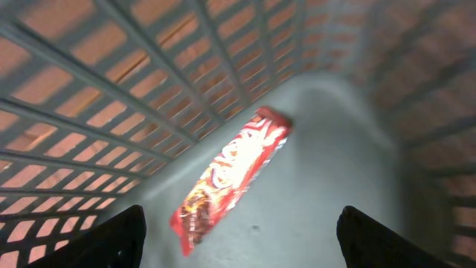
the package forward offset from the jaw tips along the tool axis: 0.14 metres
